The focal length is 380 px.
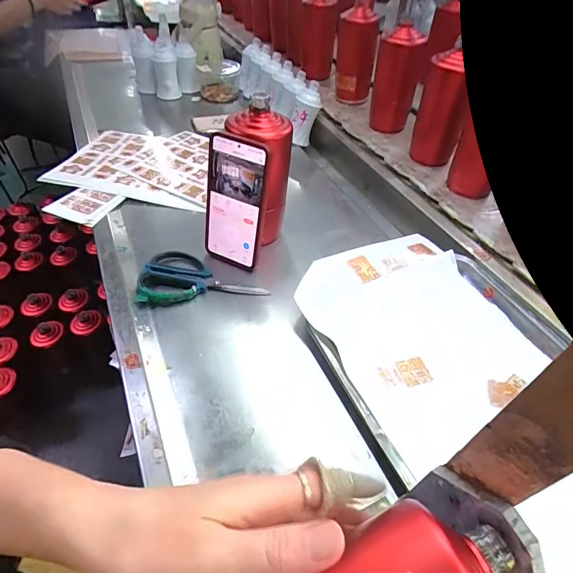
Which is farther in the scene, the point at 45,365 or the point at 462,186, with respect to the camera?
the point at 45,365

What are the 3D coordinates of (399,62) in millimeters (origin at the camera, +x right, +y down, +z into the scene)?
(216, -427, 730)

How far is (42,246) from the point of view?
3.865 feet

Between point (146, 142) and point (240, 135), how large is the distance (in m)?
0.38

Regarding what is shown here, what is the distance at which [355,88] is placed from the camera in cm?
87.9

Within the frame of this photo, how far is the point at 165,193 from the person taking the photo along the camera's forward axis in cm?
64.3

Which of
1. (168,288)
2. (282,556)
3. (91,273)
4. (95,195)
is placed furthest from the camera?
(91,273)

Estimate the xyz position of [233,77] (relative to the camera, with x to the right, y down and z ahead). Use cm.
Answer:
(-13.5, -53.7, 98.4)

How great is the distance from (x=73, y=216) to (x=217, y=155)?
251 mm

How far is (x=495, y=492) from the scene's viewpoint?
0.762ft

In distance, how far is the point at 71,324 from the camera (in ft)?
3.15

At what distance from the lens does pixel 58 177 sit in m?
0.64

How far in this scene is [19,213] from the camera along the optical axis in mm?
1240

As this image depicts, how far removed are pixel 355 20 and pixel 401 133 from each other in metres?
0.25

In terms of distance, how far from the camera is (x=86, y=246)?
115.1cm

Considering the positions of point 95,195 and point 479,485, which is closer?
point 479,485

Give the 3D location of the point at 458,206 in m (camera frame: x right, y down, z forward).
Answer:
(0.287, -0.134, 0.638)

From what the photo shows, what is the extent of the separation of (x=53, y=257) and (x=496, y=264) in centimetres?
114.4

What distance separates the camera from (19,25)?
1.11 m

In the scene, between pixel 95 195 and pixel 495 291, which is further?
pixel 95 195

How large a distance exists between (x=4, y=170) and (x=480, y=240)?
1944 mm

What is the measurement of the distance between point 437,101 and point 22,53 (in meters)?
1.23

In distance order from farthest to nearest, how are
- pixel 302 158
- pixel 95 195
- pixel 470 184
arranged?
pixel 302 158 → pixel 470 184 → pixel 95 195
